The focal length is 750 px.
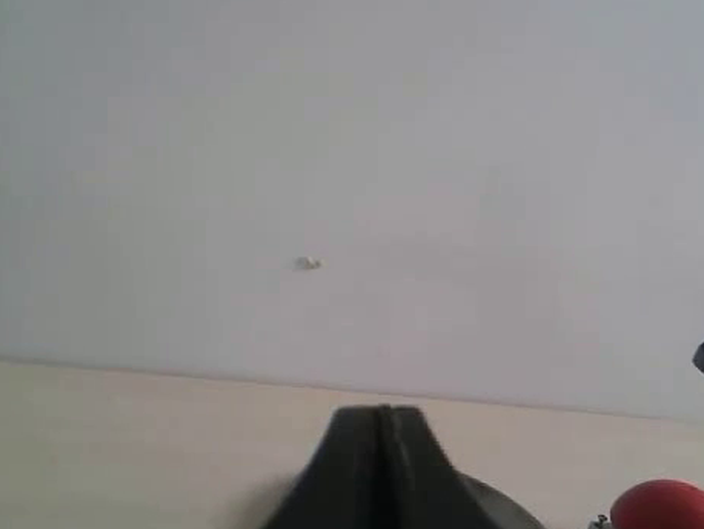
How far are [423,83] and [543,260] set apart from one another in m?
0.219

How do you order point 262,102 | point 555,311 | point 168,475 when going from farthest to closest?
point 555,311, point 262,102, point 168,475

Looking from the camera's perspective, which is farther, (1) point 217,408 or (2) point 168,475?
(1) point 217,408

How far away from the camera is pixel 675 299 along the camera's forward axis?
2.615ft

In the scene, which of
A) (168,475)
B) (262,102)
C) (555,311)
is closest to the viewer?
(168,475)

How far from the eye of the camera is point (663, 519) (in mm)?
520

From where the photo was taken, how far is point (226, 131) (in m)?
0.645

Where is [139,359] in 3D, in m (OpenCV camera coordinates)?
(-0.194, 0.086, 0.699)

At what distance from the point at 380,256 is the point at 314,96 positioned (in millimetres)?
162

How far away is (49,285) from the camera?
0.661m

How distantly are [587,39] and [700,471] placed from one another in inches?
17.10

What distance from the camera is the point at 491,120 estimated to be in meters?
0.689

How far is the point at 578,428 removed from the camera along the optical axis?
78.7 cm

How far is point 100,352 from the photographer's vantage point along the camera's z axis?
0.690 m

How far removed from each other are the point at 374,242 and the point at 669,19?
0.339 m

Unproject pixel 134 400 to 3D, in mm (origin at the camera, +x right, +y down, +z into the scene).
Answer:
(-185, 116, 655)

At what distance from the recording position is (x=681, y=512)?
52.0 centimetres

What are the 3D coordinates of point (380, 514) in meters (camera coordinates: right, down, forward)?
(0.004, 0.033, 0.099)

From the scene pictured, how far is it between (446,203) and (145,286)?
28.4cm

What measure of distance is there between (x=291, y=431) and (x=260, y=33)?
336mm

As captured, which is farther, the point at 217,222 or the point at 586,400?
the point at 586,400

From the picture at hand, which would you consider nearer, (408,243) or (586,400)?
(408,243)

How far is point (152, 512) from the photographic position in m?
0.512
